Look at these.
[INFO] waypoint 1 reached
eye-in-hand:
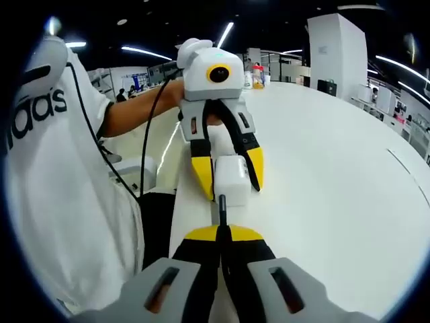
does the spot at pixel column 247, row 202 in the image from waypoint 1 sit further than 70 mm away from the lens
Yes.
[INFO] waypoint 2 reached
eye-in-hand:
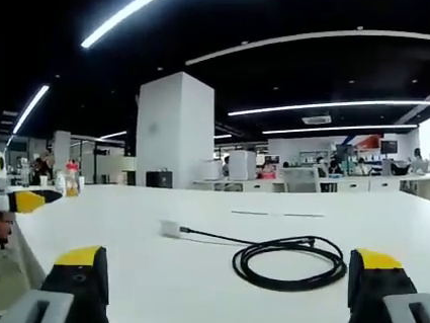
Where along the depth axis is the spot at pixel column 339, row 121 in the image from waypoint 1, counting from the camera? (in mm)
369 mm.
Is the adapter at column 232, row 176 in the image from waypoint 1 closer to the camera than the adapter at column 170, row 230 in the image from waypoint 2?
Yes.
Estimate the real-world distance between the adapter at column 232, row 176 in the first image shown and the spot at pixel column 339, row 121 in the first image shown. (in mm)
506 mm.
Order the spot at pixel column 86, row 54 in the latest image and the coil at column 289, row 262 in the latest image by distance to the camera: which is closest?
The coil at column 289, row 262 in the latest image.
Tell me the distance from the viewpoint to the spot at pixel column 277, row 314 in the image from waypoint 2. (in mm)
156 mm.
